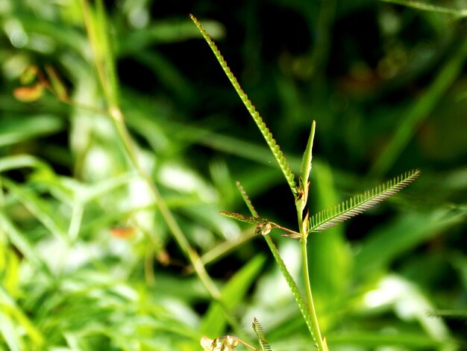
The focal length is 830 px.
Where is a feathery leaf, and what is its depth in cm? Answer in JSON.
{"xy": [251, 110], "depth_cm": 21.4}
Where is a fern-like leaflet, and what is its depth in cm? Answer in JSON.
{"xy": [359, 202], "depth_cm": 21.4}
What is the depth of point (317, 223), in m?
0.218
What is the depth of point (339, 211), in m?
0.216
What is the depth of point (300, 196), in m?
0.214
